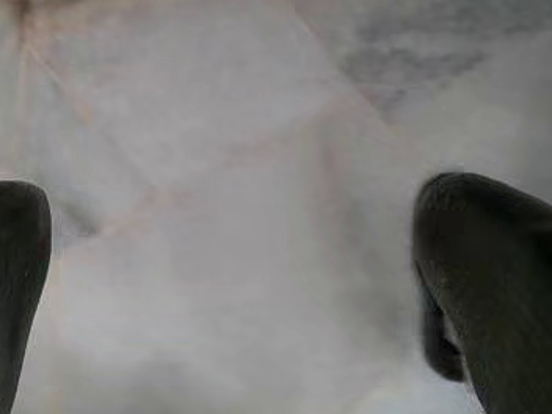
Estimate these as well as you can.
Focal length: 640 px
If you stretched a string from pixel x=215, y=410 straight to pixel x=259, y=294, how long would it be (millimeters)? That's roughly 133 mm.
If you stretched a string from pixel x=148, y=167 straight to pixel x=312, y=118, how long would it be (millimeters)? That's roughly 182 mm.
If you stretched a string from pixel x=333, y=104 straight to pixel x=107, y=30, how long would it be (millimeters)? That's roughly 256 mm.
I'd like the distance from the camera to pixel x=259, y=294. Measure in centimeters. Pixel x=259, y=294 sits about 67.7 cm away.
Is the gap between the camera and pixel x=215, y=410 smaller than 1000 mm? Yes
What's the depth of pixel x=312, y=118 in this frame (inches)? Close to 26.2 in.
